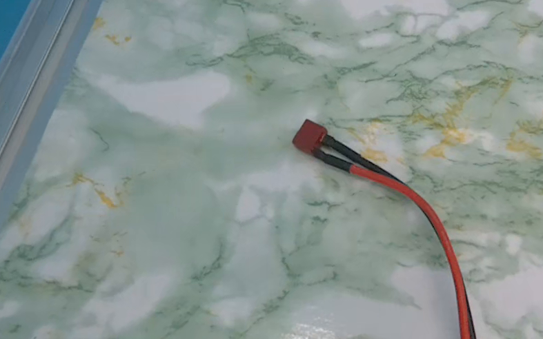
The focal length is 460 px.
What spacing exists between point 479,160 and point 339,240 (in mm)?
73

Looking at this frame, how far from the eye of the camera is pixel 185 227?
8.93 inches

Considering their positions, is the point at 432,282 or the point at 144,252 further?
the point at 144,252

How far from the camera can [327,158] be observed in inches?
8.40

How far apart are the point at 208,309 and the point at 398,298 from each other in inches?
3.17

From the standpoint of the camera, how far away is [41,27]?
0.325 metres

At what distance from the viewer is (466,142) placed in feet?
0.670

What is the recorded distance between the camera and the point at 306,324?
0.200m

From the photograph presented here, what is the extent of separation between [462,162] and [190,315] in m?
0.135

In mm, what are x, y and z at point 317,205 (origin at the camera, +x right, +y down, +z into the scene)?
(23, 15, 214)

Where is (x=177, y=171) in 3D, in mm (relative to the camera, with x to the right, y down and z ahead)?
(-40, 0, 237)

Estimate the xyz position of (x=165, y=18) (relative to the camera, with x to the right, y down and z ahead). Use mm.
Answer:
(-51, -75, 267)

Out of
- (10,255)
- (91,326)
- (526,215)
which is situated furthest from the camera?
(10,255)

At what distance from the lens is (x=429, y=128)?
0.211m

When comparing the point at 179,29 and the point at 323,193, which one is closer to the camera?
the point at 323,193

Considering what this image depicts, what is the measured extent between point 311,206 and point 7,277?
13.2 centimetres

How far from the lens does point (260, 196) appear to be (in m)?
0.222

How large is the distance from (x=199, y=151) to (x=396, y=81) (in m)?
0.100

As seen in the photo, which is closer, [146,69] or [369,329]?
[369,329]

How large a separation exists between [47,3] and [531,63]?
0.966ft

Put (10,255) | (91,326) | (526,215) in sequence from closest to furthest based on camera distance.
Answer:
1. (526,215)
2. (91,326)
3. (10,255)

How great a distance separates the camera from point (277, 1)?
0.834ft

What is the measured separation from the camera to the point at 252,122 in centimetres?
23.5
